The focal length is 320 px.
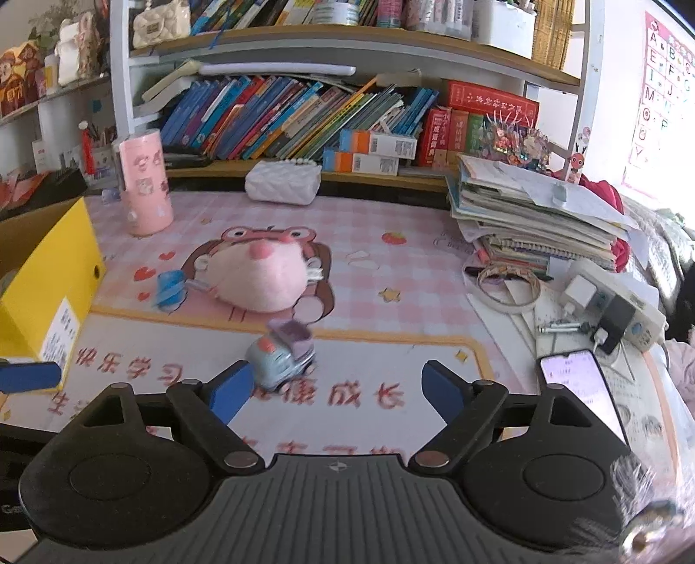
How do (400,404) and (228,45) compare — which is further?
(228,45)

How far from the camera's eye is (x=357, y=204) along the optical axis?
0.577m

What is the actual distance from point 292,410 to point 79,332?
268 mm

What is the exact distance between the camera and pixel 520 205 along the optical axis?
38.4 cm

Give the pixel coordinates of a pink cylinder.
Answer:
(143, 182)

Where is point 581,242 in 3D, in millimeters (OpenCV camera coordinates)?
(354, -65, 364)

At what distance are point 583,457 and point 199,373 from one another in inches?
11.30

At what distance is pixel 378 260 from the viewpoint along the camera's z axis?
0.428 meters

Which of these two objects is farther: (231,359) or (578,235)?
(578,235)

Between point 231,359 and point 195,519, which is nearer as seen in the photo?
point 195,519

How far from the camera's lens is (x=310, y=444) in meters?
0.225

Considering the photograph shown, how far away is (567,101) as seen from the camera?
1.982 ft

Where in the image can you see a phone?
(578,391)

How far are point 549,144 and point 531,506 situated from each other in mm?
739

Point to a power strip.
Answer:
(640, 328)

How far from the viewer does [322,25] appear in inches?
16.66

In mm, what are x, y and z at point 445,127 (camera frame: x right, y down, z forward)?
(230, -334, 590)

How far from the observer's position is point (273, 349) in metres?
0.248

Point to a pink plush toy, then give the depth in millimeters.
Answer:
[261,278], 288 millimeters

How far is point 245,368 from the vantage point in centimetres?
12.1

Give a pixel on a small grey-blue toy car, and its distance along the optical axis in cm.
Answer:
[282,361], 25.0 cm

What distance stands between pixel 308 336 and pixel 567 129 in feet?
2.953

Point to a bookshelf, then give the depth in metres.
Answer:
[304,117], 0.598 metres
